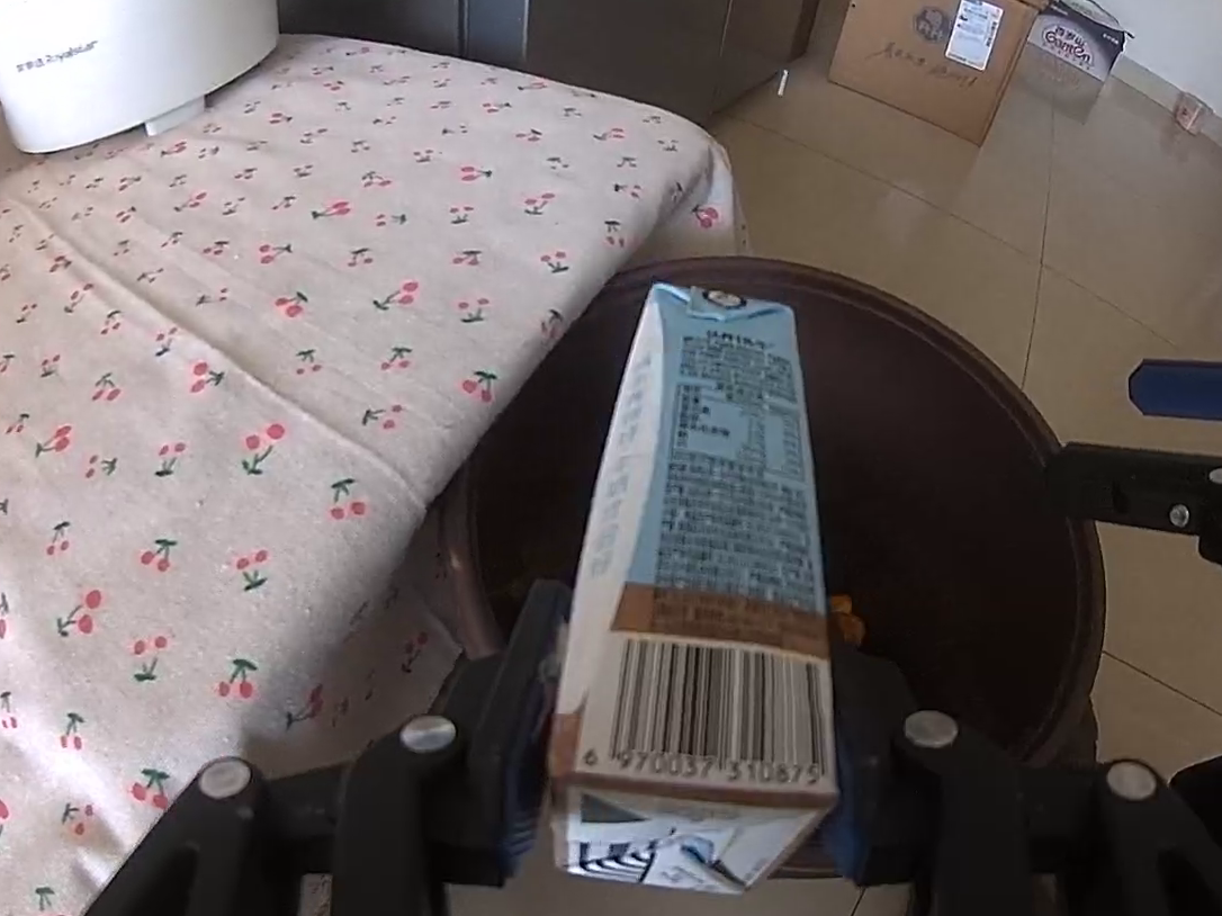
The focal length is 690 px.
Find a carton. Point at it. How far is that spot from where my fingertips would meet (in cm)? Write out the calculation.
Where the fingertips would meet: at (676, 611), depth ≈ 13.1 cm
Carton: at (692, 726), depth ≈ 7.7 cm
Forward = object depth - fingertip depth = 7.7 - 13.1 = -5.4 cm
Right of the fingertips ≈ 0.2 cm
Down from the fingertips ≈ 0.0 cm
Straight-line distance = sqrt(forward^2 + right^2 + down^2) = sqrt((-5.4)^2 + 0.2^2 + 0.0^2) = 5.4 cm
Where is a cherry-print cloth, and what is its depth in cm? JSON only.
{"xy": [129, 457], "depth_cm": 16.7}
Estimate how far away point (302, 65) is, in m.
0.36
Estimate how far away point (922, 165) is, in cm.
102.1
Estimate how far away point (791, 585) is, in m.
0.10
